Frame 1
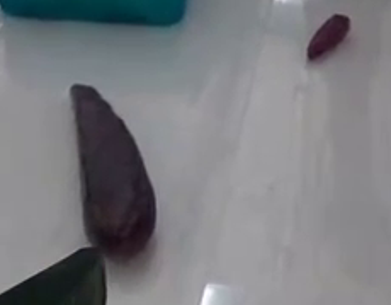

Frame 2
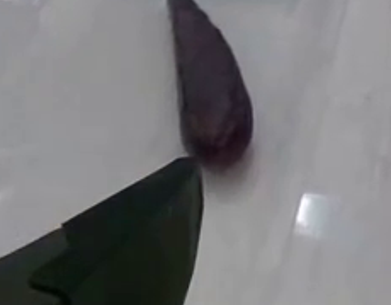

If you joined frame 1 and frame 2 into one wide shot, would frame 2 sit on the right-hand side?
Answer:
No.
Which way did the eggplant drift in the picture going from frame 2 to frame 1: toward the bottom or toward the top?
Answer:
Toward the bottom.
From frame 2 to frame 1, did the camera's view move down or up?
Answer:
Up.
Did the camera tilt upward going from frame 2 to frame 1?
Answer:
Yes.
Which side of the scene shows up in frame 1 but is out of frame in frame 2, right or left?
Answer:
Right.
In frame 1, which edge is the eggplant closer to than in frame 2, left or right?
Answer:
Left.
